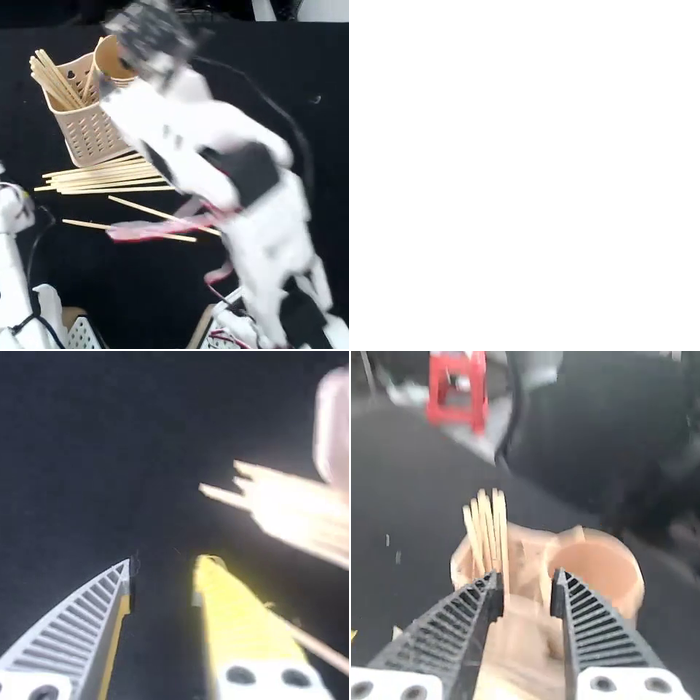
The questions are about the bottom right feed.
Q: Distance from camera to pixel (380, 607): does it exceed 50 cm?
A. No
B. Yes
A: A. No
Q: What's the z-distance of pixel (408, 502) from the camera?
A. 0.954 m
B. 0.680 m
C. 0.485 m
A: C. 0.485 m
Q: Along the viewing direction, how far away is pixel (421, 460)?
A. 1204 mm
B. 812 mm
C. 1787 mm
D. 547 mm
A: D. 547 mm
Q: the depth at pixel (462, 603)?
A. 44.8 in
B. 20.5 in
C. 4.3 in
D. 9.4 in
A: C. 4.3 in
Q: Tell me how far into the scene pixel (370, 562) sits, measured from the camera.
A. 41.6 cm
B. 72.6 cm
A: A. 41.6 cm
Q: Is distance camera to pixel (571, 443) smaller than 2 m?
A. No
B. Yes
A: B. Yes
